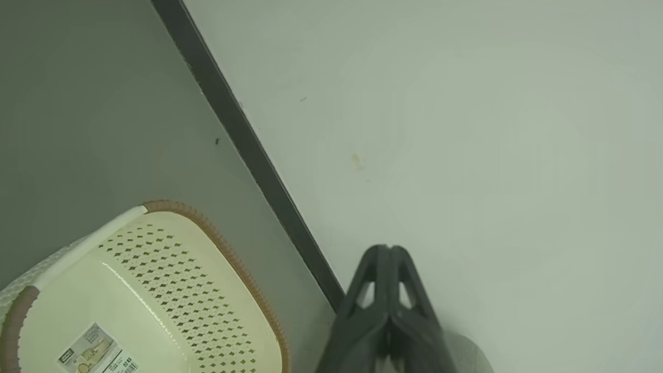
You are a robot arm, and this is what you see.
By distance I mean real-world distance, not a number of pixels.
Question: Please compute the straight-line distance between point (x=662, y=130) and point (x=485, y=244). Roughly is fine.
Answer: ~31 centimetres

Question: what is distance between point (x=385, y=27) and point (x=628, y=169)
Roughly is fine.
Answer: I get 41 centimetres.

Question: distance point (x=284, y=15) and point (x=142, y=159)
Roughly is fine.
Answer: They're about 29 centimetres apart.

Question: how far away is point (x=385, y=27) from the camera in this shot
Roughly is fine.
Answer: 58 centimetres, roughly.

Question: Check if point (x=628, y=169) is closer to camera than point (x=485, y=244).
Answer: Yes.

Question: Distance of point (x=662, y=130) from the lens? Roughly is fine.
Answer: Estimated at 50 centimetres.

